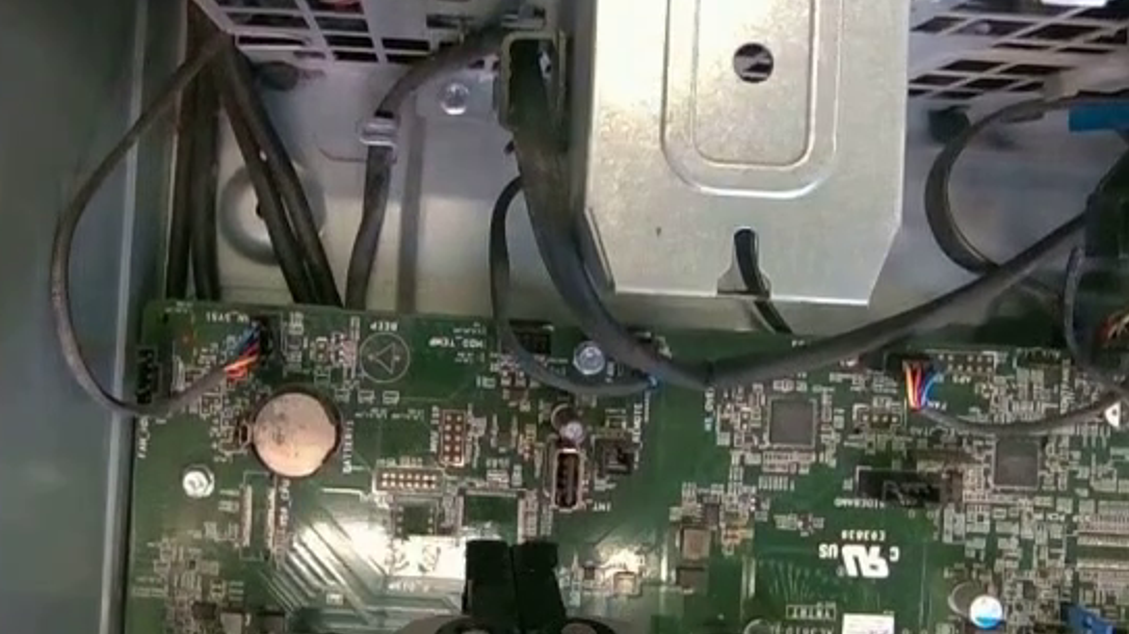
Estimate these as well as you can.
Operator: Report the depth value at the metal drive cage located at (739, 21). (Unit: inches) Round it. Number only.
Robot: 5
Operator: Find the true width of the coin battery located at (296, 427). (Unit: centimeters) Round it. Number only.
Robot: 2
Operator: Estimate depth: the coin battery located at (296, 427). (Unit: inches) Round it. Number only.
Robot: 8
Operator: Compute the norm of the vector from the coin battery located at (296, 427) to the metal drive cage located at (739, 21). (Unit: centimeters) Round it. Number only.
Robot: 13
